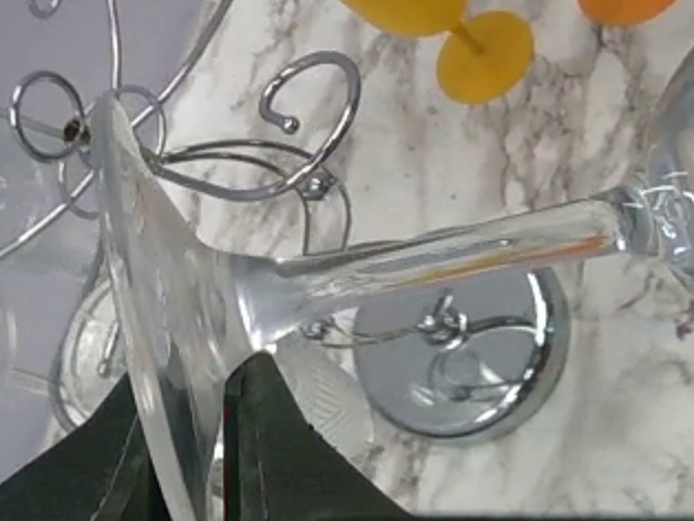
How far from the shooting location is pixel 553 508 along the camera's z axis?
20.75 inches

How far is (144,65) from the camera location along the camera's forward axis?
0.819 metres

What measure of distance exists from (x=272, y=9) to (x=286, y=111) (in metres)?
0.115

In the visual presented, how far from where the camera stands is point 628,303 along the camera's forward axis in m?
0.542

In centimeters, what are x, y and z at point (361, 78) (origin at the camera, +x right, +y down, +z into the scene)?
(1.0, -14.8, 71.1)

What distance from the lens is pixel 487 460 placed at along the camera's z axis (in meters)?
0.557

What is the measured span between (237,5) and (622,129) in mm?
407

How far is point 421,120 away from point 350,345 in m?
0.182

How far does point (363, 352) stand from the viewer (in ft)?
2.040

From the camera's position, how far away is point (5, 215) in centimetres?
39.4

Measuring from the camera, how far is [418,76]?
0.680 meters

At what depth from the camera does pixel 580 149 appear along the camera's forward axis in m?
0.590

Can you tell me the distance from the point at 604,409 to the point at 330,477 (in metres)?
0.470

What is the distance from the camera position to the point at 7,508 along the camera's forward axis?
7.8cm

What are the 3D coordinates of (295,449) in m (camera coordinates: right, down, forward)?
(-0.006, 0.021, 0.097)

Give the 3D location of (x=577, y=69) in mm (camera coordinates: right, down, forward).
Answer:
(155, -130, 610)
